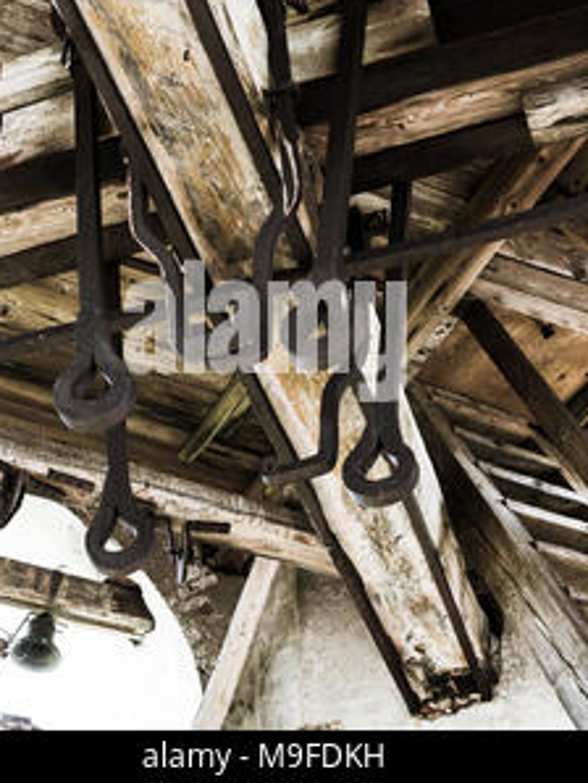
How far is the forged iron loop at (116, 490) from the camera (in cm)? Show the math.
Edge pixels: (126, 426), (96, 568)
Physical size ≈ 31.1 cm
Size in pixels = √((126 - 96)² + (568 - 426)²) = 145 px
Focal length ≈ 1080 px
Depth = focal length × physical size / size in pixels = 1080 × 31.1 / 145 = 231.6 cm
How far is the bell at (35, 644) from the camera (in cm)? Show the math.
Edge pixels: (39, 612), (39, 670)
Physical size ≈ 27.9 cm
Size in pixels = 670 - 612 = 58 px
Depth = focal length × physical size / size in pixels = 1080 × 27.9 / 58 = 519.5 cm
